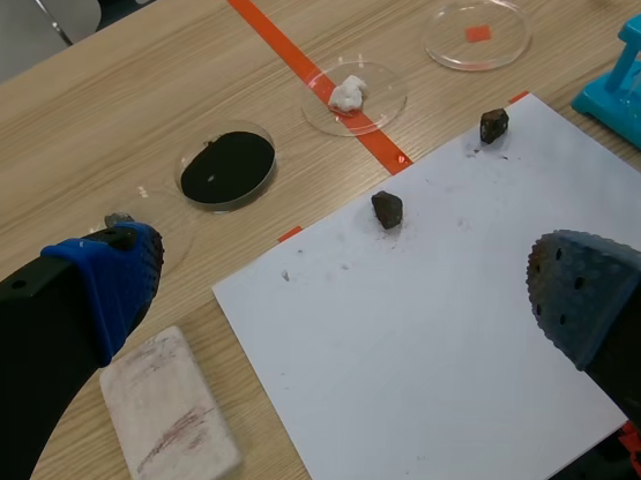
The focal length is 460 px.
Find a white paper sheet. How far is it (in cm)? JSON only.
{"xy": [440, 339], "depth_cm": 28.5}
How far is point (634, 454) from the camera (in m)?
0.239
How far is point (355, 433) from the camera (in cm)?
26.8
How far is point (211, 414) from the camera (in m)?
0.274
